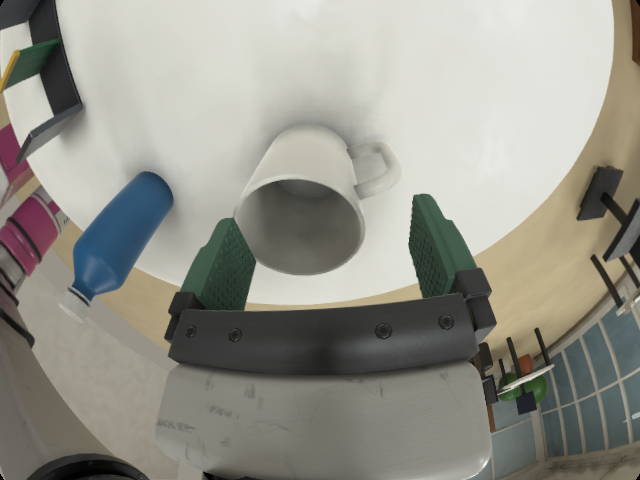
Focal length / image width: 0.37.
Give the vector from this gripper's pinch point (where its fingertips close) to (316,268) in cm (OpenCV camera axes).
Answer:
(-0.5, 2.7, 5.8)

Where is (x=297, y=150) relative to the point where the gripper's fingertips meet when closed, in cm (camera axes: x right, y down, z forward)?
(-1.8, -5.6, 2.3)

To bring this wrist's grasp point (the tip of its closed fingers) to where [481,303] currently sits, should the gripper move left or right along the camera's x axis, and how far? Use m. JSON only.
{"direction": "right", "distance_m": 0.050}

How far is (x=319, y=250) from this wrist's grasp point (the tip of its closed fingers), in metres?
0.07

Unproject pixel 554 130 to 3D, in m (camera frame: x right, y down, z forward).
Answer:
(0.285, -0.133, 0.167)

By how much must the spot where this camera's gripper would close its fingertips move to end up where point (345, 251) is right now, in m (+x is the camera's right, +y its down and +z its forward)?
(0.017, 0.013, 0.049)

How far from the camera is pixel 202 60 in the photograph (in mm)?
156

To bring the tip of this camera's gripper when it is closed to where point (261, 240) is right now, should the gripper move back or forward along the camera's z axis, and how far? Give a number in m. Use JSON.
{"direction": "forward", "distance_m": 0.059}

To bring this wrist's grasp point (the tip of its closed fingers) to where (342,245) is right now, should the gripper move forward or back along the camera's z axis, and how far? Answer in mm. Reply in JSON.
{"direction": "forward", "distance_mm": 57}

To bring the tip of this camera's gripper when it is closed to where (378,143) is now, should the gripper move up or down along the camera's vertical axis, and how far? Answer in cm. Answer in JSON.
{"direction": "up", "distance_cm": 7.5}

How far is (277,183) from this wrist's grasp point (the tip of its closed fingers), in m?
0.14

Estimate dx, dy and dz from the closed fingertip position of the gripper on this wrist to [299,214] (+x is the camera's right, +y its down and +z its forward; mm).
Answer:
(-23, -21, 108)

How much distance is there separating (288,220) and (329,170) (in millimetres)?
96

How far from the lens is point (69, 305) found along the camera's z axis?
0.12 m

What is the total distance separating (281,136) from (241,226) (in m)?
0.09

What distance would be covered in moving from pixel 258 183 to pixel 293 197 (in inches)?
4.90

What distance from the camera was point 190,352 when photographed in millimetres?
62

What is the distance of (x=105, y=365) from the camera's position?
3.11 m

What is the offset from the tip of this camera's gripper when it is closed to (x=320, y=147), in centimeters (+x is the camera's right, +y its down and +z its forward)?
(-0.2, -6.2, 3.3)

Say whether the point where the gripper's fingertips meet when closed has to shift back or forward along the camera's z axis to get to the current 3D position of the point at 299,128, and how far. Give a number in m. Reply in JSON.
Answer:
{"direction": "forward", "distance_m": 0.065}
